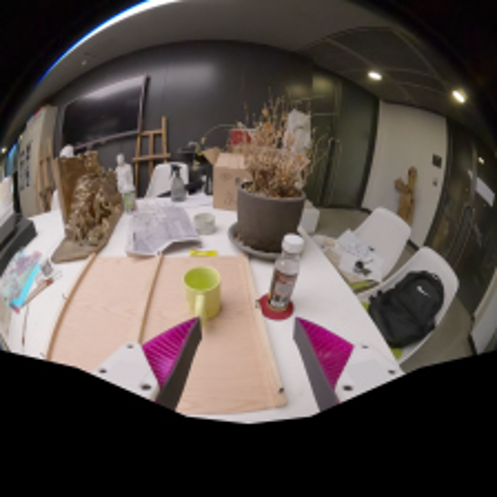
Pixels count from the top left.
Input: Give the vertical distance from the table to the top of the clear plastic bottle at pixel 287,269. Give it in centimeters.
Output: 18.8
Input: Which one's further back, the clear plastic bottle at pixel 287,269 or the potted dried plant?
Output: potted dried plant
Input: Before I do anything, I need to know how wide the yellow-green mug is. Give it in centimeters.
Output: 6.3
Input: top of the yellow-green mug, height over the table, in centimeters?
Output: 9.5
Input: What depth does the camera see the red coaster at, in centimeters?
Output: 44.6
